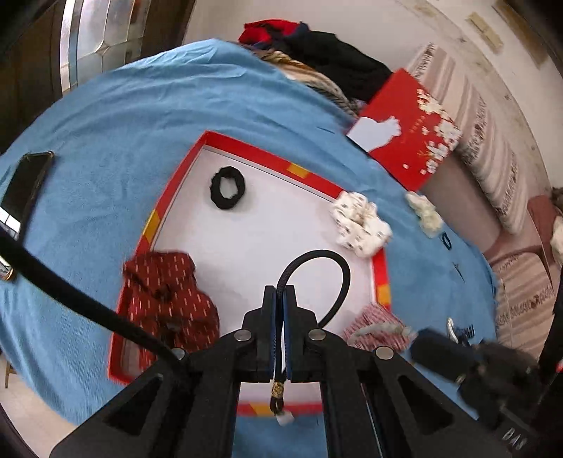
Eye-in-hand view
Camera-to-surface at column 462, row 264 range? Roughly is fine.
Approximately 0.49 m.

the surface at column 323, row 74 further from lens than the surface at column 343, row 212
Yes.

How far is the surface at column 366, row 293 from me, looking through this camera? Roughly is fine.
Approximately 0.25 m.

